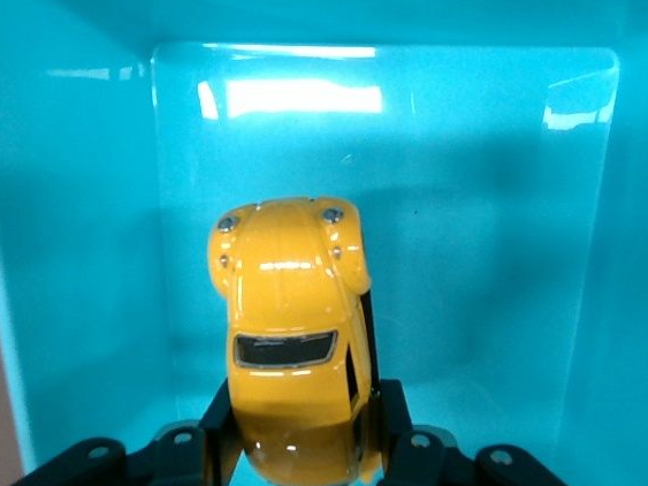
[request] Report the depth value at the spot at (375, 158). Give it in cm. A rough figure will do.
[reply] ~22 cm
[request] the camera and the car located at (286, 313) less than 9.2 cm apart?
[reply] no
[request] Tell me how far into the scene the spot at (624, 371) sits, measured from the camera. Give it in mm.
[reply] ~204 mm
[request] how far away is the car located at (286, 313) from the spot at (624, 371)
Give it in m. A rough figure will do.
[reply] ~0.18 m
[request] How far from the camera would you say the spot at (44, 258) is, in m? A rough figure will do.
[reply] ~0.15 m
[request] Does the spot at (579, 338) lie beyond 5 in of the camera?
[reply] yes
